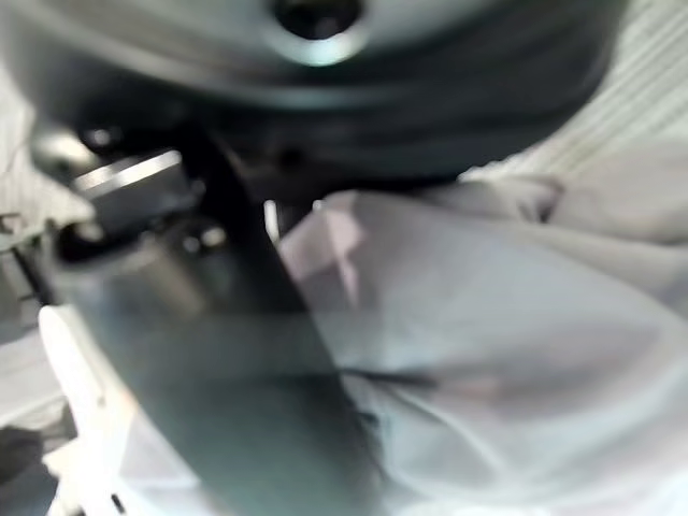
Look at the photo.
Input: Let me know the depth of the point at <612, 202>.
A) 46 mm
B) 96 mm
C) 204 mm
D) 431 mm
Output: B) 96 mm
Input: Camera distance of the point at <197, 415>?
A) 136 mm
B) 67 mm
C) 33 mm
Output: B) 67 mm
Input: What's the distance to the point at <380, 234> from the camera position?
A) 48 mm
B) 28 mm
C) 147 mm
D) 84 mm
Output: D) 84 mm
